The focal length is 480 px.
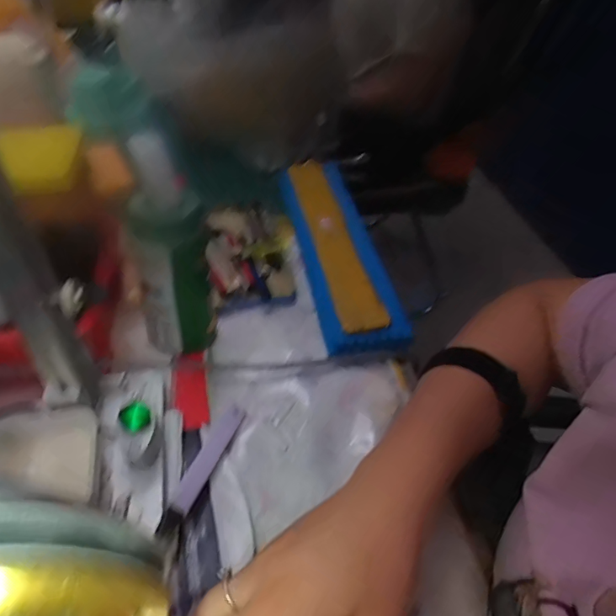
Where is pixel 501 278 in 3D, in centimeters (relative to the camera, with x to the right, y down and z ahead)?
(55.0, -8.5, 136.3)

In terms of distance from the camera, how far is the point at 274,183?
67.8cm

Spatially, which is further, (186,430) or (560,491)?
(186,430)

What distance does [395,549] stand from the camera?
0.242 metres

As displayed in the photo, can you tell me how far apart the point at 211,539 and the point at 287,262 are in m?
0.311

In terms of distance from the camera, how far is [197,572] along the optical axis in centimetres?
31.8

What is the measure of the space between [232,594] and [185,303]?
0.243 m

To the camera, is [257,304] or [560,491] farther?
[257,304]

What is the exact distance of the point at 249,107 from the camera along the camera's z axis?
0.620 meters

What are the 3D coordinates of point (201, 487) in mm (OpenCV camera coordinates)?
(-79, 134, 358)

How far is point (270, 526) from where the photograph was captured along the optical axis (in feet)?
1.142

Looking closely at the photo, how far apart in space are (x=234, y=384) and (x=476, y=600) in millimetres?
248

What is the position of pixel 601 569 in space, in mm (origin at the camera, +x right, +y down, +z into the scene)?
(146, 130, 240)

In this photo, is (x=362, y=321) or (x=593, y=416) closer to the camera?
(x=593, y=416)

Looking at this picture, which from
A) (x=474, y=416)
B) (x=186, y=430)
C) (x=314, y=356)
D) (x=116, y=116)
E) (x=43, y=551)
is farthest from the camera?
(x=116, y=116)

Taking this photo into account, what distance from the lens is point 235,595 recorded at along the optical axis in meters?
0.238

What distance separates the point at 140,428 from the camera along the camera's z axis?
351 mm

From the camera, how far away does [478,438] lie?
0.316 meters

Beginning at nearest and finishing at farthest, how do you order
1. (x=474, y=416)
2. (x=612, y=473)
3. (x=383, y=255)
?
(x=612, y=473) → (x=474, y=416) → (x=383, y=255)

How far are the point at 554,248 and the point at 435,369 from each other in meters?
0.999

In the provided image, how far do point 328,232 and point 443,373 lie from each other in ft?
0.880

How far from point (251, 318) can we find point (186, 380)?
0.098 m

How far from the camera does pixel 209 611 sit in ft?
0.793
